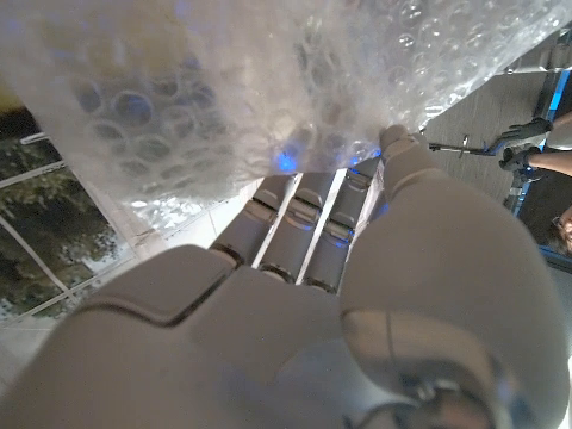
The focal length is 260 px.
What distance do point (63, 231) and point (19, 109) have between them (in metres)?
0.124

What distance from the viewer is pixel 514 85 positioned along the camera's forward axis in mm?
1360

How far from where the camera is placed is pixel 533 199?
56.94 inches

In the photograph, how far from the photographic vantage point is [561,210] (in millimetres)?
1340

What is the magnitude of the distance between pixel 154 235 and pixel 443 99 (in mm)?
393

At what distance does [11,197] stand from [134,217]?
0.350 ft

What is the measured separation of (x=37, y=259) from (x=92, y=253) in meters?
0.047

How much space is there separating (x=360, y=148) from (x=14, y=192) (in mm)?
378

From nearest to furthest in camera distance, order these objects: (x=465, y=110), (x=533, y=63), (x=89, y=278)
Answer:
(x=533, y=63) → (x=89, y=278) → (x=465, y=110)

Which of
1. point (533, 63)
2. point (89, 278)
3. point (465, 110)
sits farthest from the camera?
point (465, 110)

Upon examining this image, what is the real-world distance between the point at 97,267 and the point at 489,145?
2001 millimetres

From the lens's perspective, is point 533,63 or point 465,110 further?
point 465,110

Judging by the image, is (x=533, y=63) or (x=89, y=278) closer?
(x=533, y=63)

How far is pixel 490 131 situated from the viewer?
1.527 metres

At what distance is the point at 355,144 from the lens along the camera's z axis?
0.398 feet

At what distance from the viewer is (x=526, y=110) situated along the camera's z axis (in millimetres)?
1344

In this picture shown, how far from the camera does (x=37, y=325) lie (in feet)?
1.197

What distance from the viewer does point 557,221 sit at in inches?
44.11

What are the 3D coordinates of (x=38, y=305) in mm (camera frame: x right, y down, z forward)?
(-287, 101, 361)

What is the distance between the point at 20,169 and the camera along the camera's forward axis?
327 mm

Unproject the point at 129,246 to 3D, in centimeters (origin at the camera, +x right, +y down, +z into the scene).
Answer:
(-20.4, 4.0, 39.1)

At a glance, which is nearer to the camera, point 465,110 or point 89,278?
point 89,278

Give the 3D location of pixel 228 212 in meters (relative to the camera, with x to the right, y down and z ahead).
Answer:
(-0.096, -0.002, 0.482)
